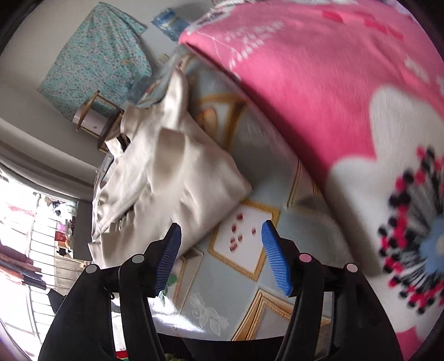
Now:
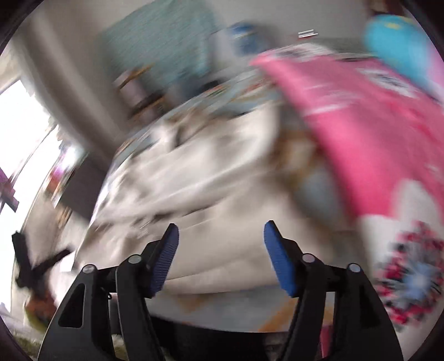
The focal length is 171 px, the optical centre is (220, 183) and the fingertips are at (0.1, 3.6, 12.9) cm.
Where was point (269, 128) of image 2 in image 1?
[177, 96]
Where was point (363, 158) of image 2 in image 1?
[306, 87]
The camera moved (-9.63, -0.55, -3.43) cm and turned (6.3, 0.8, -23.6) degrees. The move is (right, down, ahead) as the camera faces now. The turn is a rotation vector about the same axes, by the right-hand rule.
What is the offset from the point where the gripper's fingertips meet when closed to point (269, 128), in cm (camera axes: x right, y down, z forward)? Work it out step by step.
Match in image 1: (177, 96)
Lens distortion: noticeable, but triangulation still works here
Without the rotation = (177, 96) rotated by (-6.3, -0.8, 23.6) degrees = (210, 108)
Parallax in x = 210 - 269 = -59 px
Pixels from centre = 210 - 220 = -10 px
Depth = (focal length · move right - pixels from centre · move ahead) / parallax = (171 · (-9.63) - (-10) · (-3.43)) / (-59) = (-1646.73 - 34.3) / (-59) = -1681.03 / (-59) = 28.5 cm
Right of the camera ≈ 8.7 cm
Down from the camera ≈ -9.9 cm
Offset = (right, down, depth) - fingertips = (8.7, -9.9, 28.5) - (0.1, 3.6, 12.9) = (8.6, -13.5, 15.6) cm
Between the fingers? no
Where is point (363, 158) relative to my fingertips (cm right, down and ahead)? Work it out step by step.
Match in image 1: (306, 87)
Lens distortion: too large to triangulate
Depth ≈ 18.3 cm
Right of the camera ≈ 21.0 cm
Down from the camera ≈ -3.6 cm
Offset = (right, down, depth) - fingertips = (21.0, -3.6, 18.3) - (0.1, 3.6, 12.9) = (20.9, -7.2, 5.4) cm
Between the fingers? no
